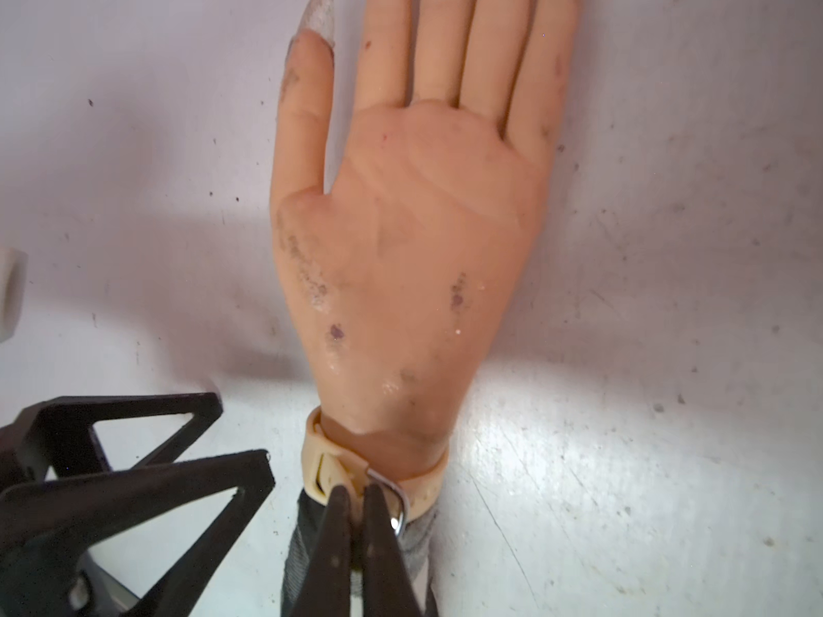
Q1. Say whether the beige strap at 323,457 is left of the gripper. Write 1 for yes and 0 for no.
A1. 1

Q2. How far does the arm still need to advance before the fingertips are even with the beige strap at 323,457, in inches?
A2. 0.6 in

